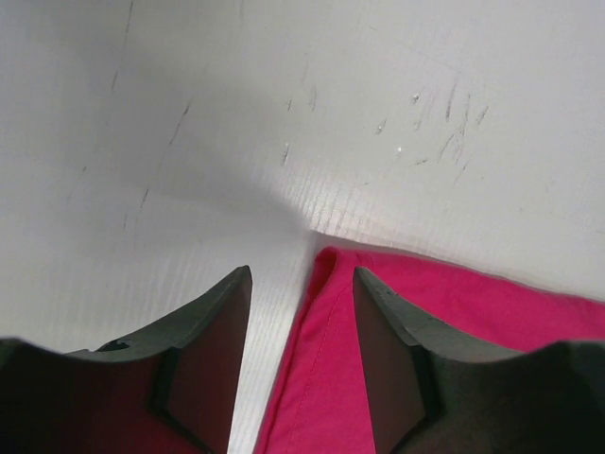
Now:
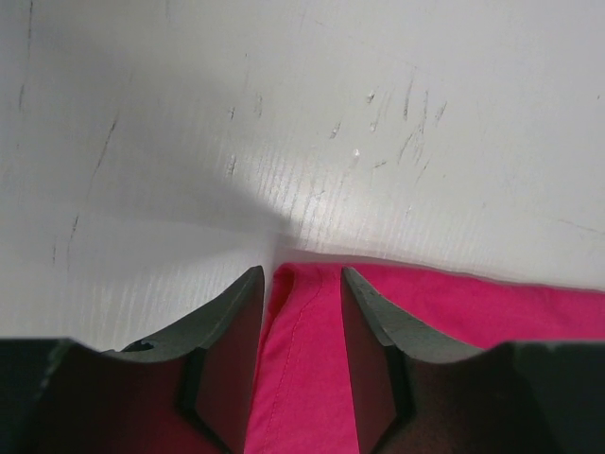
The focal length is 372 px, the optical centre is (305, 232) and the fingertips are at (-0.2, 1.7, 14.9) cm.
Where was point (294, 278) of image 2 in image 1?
[336, 261]
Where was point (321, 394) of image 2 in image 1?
[351, 382]
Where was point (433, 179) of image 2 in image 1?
[471, 179]
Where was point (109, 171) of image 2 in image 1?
[178, 151]
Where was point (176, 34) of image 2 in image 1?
[247, 33]
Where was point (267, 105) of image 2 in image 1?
[321, 99]
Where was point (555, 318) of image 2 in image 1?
[592, 330]
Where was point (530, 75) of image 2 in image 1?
[573, 84]
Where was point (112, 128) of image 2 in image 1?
[185, 111]
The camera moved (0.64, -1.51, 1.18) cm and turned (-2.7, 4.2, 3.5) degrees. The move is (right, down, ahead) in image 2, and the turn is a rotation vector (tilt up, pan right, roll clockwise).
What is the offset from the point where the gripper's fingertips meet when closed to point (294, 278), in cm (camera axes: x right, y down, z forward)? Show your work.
Same point in image 1: (336, 261)
Lens distortion: small
Without the rotation = (336, 261) rotated by (2.7, -4.2, -3.5) degrees = (310, 242)
Disparity in y = 242 - 278 = -36 px
Pixels from centre = 242 - 232 = 10 px
Depth = (focal length * move down - pixels from centre * move ahead) / disparity = (372 * (-1.51) - 10 * 1.18) / (-36) = (-561.72 - 11.8) / (-36) = -573.52 / (-36) = 15.9 cm
Right of the camera = (x - centre x) * depth / focal length = (294 - 305) * 15.9 / 372 = -0.5 cm
Down from the camera = (y - centre y) * depth / focal length = (278 - 232) * 15.9 / 372 = 2.0 cm
Offset = (right, down, depth) - fingertips = (-0.5, 2.0, 15.9) - (-0.2, 1.7, 14.9) = (-0.3, 0.3, 1.0) cm
Between the fingers? yes
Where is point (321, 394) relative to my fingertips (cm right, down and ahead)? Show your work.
Same point in image 1: (351, 382)
Lens distortion: small
Without the rotation = (351, 382) rotated by (2.7, -4.2, -3.5) degrees = (331, 359)
Disparity in y = 359 - 394 = -35 px
Pixels from centre = 359 - 232 = 127 px
Depth = (focal length * move down - pixels from centre * move ahead) / disparity = (372 * (-1.51) - 127 * 1.18) / (-35) = (-561.72 - 149.86) / (-35) = -711.58 / (-35) = 20.3 cm
Right of the camera = (x - centre x) * depth / focal length = (321 - 305) * 20.3 / 372 = 0.9 cm
Down from the camera = (y - centre y) * depth / focal length = (394 - 232) * 20.3 / 372 = 8.8 cm
Offset = (right, down, depth) - fingertips = (0.9, 8.8, 20.3) - (-0.2, 1.7, 14.9) = (1.1, 7.1, 5.4) cm
Between the fingers? no
